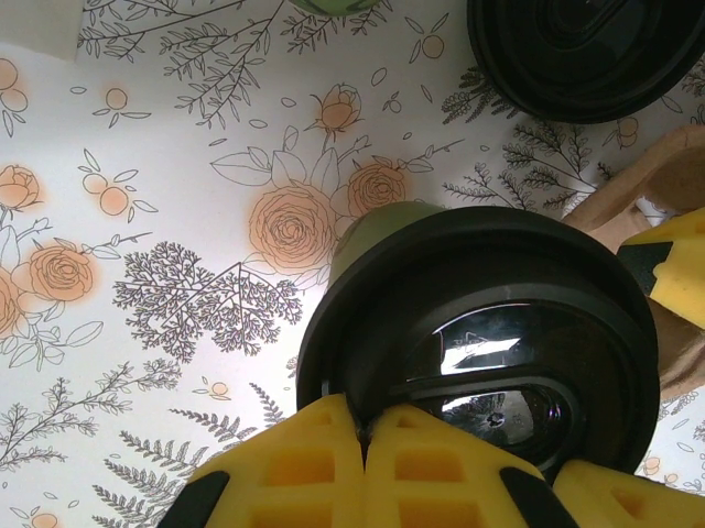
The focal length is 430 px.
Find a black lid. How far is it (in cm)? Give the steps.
Position in the image: (562, 384)
Edge pixels: (332, 287), (656, 377)
Span in the image = √((656 - 332)² + (377 - 287)²) = 336 px
True span ≈ 7.4 cm
Distance = focal length · true span / span in the image = 430 · 7.4 / 336 = 9.5 cm
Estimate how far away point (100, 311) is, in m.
0.20
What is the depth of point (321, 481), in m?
0.06
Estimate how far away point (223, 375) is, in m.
0.21
